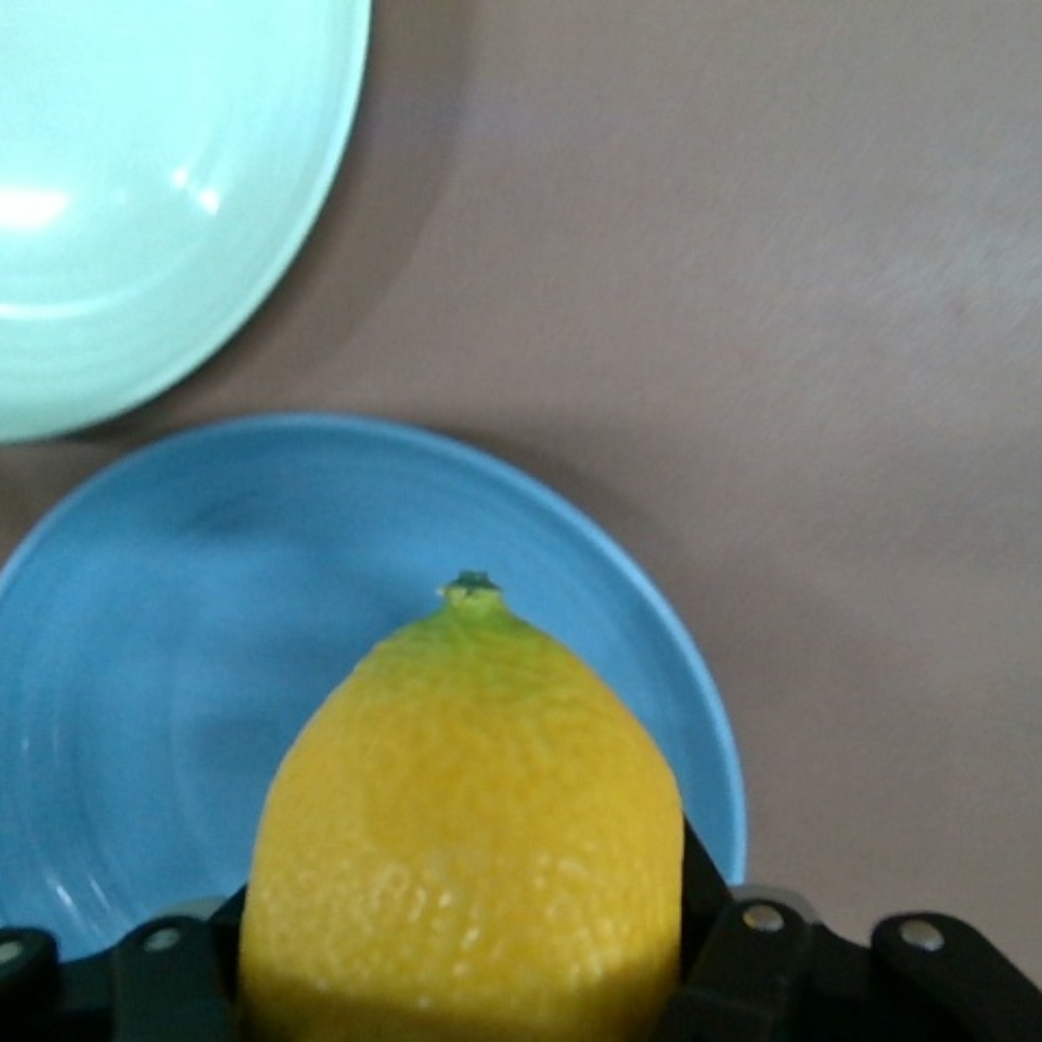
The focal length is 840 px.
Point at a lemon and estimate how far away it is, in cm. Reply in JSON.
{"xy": [467, 856], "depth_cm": 9.4}
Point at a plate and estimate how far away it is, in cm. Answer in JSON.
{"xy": [124, 239], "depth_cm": 19.6}
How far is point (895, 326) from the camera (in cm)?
19.0
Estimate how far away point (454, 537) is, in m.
0.199
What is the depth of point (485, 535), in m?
0.198
